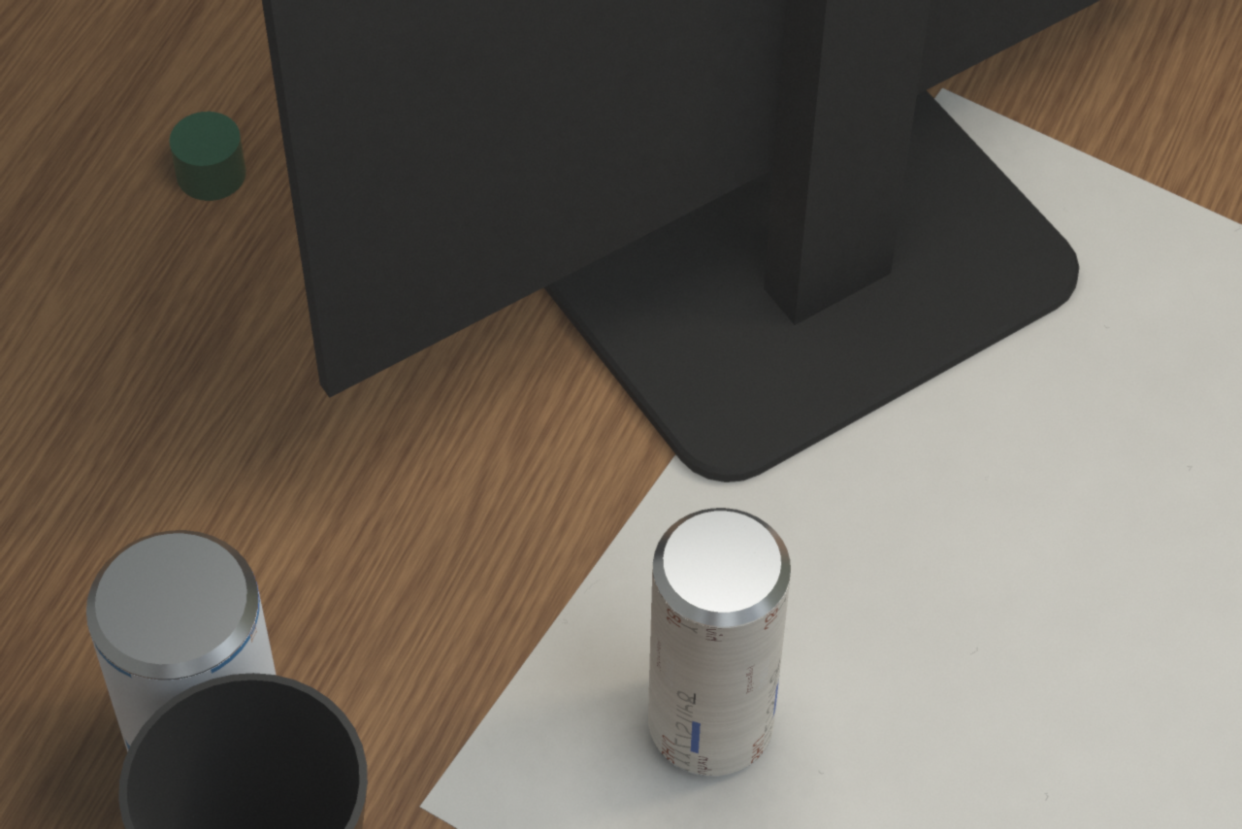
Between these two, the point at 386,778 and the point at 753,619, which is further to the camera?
the point at 386,778

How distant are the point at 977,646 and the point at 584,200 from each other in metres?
0.257

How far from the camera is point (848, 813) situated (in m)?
1.130

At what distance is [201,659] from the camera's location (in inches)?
40.62

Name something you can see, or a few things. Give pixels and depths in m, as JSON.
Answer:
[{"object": "cylinder", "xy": [208, 155], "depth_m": 1.291}]

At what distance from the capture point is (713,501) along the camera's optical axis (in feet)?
3.986

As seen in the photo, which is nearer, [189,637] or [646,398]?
[189,637]

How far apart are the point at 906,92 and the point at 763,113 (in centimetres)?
6.2

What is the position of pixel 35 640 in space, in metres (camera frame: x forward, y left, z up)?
(1.174, 0.252, -0.097)

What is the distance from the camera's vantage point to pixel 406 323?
1.122 m

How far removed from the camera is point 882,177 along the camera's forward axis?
120.3 centimetres

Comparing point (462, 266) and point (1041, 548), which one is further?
point (1041, 548)

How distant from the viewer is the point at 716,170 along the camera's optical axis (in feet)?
3.848

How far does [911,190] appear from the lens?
1302 mm

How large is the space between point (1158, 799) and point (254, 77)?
565mm

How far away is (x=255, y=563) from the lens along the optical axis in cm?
119.6

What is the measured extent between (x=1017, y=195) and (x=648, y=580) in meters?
0.272

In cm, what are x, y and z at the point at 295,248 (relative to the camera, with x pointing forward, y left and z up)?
(129.4, 15.4, 7.9)
